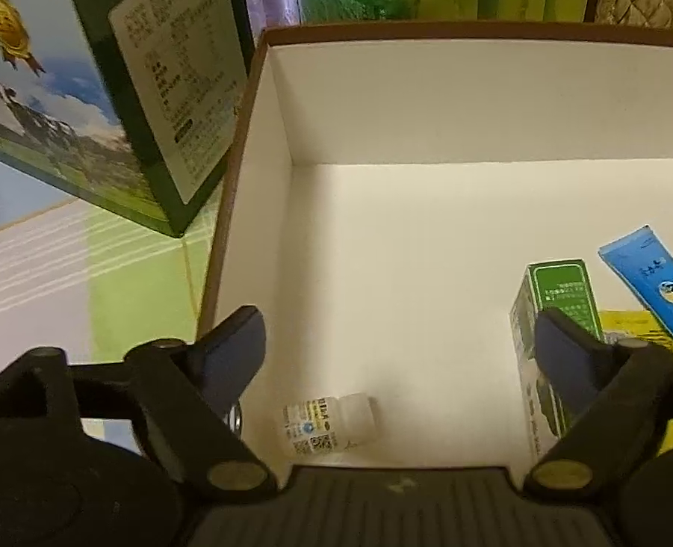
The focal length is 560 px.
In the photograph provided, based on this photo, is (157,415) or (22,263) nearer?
(157,415)

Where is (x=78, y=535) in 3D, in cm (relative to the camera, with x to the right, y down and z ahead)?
(-3.0, 3.1, 5.5)

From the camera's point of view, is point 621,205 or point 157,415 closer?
point 157,415

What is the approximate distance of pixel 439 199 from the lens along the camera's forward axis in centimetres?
39.1

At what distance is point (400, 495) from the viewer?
6.3 cm

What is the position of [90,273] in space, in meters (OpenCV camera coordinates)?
(-0.180, 0.004, 0.385)

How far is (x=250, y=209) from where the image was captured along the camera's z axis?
289mm

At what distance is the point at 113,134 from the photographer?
0.306 meters

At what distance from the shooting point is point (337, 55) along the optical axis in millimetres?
321

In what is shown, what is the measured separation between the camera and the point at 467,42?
307 millimetres

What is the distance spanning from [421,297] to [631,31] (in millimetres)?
218

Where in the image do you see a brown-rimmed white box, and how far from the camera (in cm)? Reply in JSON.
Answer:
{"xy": [565, 126], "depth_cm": 36.3}

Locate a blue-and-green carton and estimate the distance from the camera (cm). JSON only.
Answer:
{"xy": [65, 81], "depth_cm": 28.1}

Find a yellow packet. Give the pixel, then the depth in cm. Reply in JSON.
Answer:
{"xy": [629, 322], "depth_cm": 32.1}

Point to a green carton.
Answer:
(554, 298)

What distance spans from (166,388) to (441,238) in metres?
0.306

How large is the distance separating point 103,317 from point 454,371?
0.771ft

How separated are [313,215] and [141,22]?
0.178 metres

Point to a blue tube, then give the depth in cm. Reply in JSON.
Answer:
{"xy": [670, 294], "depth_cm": 32.2}

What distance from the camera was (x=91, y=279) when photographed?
1.253 feet

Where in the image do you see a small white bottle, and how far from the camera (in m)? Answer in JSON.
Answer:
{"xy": [330, 421], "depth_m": 0.284}

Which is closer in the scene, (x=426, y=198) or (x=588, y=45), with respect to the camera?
(x=588, y=45)

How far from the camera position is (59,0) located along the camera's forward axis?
0.225 meters
